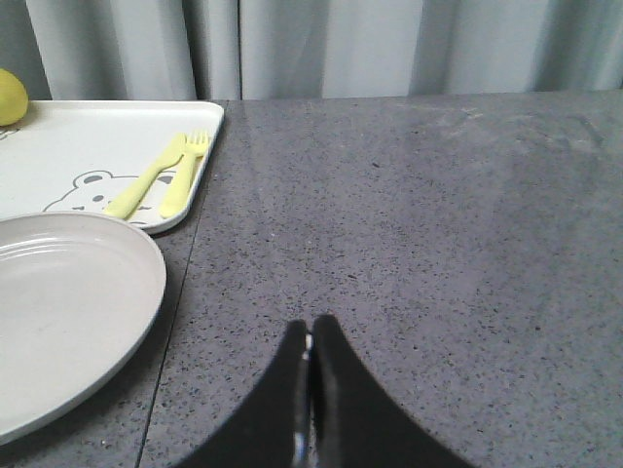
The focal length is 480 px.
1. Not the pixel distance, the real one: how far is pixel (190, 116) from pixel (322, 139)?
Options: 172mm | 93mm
172mm
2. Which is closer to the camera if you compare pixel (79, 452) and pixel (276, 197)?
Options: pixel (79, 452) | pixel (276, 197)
pixel (79, 452)
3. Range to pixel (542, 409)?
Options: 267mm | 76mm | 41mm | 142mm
267mm
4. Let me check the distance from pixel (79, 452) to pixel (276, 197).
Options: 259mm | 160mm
259mm
